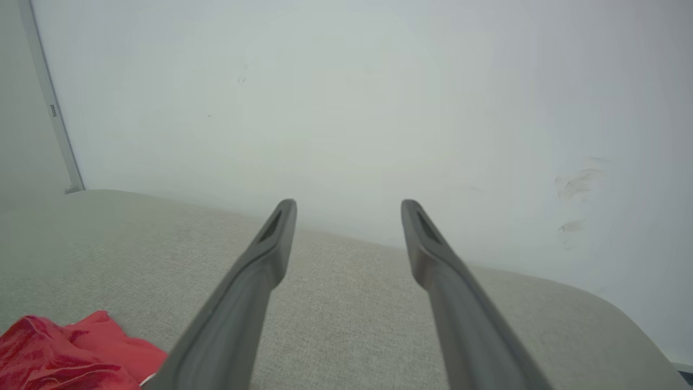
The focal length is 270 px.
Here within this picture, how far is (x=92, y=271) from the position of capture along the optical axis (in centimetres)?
33.4

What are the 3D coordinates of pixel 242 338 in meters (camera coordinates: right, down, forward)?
(-0.024, 0.034, 0.061)

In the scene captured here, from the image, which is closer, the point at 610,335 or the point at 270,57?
the point at 610,335

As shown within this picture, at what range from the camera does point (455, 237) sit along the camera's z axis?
60.7 cm

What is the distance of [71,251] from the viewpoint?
0.371 meters

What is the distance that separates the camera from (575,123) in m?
0.472

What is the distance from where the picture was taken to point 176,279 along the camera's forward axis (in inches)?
13.20

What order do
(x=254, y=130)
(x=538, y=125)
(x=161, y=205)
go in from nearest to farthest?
(x=538, y=125) → (x=161, y=205) → (x=254, y=130)

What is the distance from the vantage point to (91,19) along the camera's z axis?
0.689 metres

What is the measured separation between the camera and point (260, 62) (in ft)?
1.964

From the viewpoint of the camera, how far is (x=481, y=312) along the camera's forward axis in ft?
0.208

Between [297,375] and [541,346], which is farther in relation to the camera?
[541,346]

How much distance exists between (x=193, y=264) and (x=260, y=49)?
1.566 ft

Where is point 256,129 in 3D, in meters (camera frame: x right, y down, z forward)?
(-0.218, -0.155, 0.656)

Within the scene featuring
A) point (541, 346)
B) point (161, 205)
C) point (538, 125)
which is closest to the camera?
point (541, 346)

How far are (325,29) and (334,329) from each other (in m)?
0.546

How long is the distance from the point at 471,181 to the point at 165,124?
0.810 meters

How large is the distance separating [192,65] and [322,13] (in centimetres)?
35.8

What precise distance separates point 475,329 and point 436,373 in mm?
240

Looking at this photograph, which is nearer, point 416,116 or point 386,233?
point 416,116

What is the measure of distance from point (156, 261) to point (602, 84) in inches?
30.54

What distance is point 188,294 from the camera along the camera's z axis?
0.311 metres

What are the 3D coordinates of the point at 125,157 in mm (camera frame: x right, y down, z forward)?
(-697, -108, 822)
